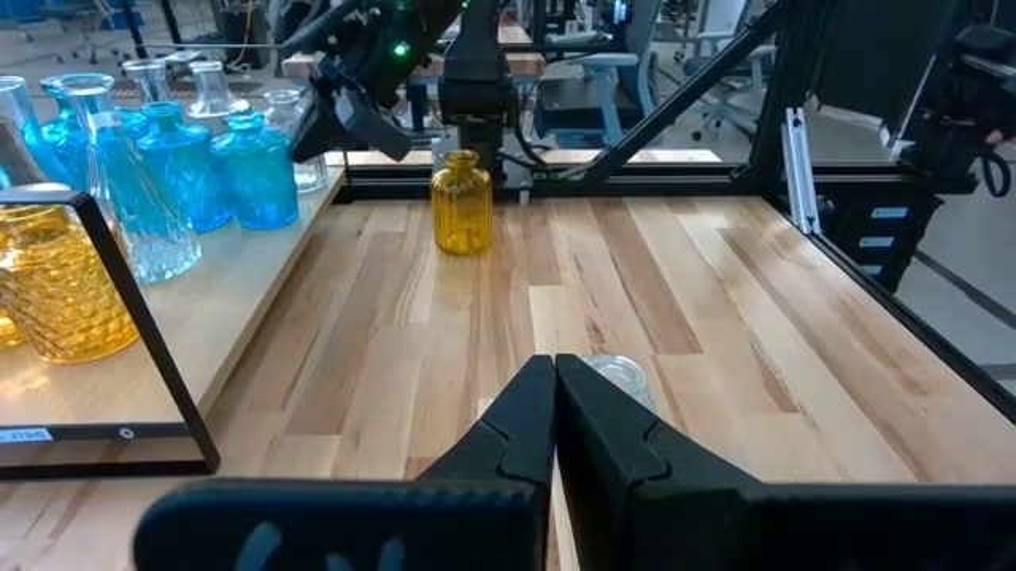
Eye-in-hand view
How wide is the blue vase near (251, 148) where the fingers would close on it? 2.4 in
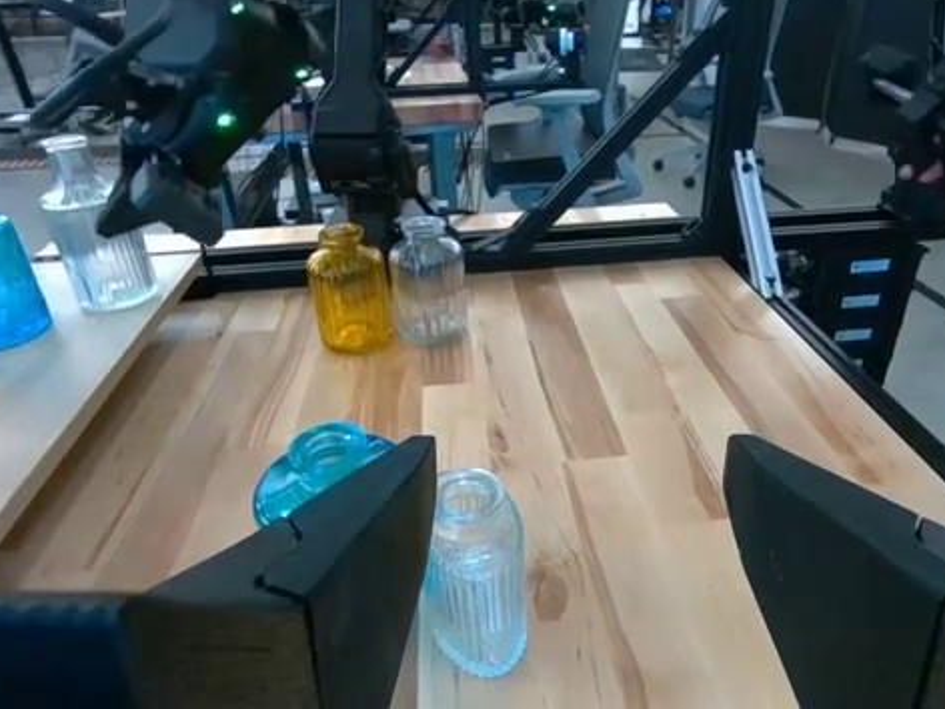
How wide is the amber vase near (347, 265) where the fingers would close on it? 2.4 in
